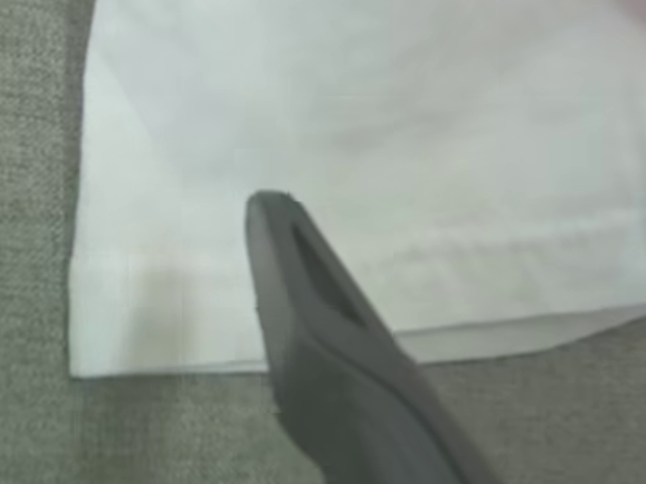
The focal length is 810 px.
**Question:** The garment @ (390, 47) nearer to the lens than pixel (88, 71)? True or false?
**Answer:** false

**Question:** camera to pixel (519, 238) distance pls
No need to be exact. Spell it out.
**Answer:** one hundred fifty-three millimetres

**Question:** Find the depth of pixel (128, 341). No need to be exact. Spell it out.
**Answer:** one hundred thirteen millimetres

